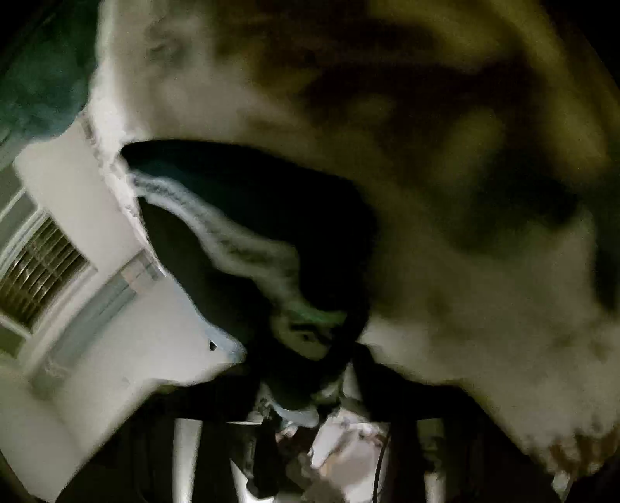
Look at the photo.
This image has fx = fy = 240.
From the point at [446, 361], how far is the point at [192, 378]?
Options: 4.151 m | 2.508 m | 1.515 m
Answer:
2.508 m
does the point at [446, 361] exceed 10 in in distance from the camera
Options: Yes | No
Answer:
No
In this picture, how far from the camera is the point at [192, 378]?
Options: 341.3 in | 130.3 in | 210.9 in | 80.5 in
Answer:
80.5 in
